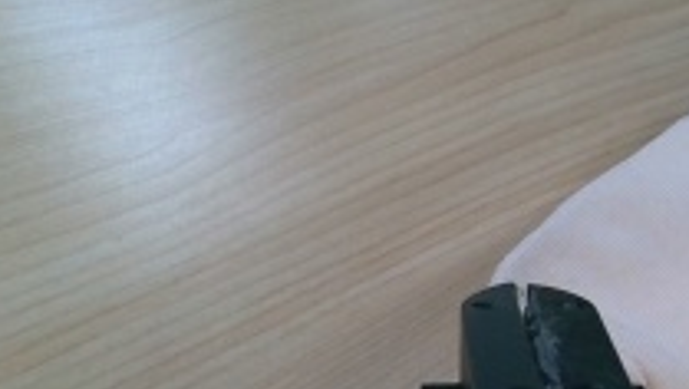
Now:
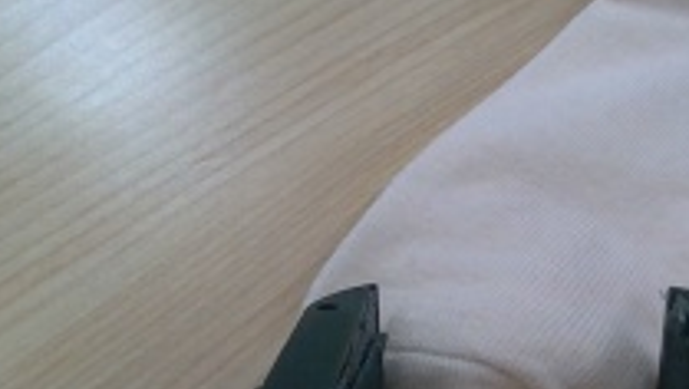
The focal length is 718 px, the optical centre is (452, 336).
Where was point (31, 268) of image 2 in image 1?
[219, 337]
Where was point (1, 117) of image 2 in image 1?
[196, 214]
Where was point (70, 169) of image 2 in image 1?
[249, 264]
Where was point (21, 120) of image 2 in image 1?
[211, 219]
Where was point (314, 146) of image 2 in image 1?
[435, 272]
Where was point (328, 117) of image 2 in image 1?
[445, 250]
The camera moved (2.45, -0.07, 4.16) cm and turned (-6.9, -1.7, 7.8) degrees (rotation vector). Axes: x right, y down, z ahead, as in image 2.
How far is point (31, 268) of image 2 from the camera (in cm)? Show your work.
In image 1: (219, 337)
Lens distortion: small
Corrected for the turn = (219, 337) rotated by (6.9, 1.7, -7.8) degrees = (238, 281)
Parallax in x = 238 - 31 = 207 px
Pixels from centre = 238 - 452 = -214 px
Depth = (focal length · move right - pixels from centre · move ahead) / parallax = (718 · 2.45 - (-214) · 4.16) / 207 = (1759.1 - (-890.24)) / 207 = 2649.34 / 207 = 12.8 cm
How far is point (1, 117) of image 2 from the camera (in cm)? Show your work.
In image 1: (196, 214)
Lens distortion: small
Corrected for the turn = (196, 214) rotated by (6.9, 1.7, -7.8) degrees = (193, 160)
Parallax in x = 193 - 1 = 192 px
Pixels from centre = 193 - 452 = -259 px
Depth = (focal length · move right - pixels from centre · move ahead) / parallax = (718 · 2.45 - (-259) · 4.16) / 192 = (1759.1 - (-1077.44)) / 192 = 2836.54 / 192 = 14.8 cm
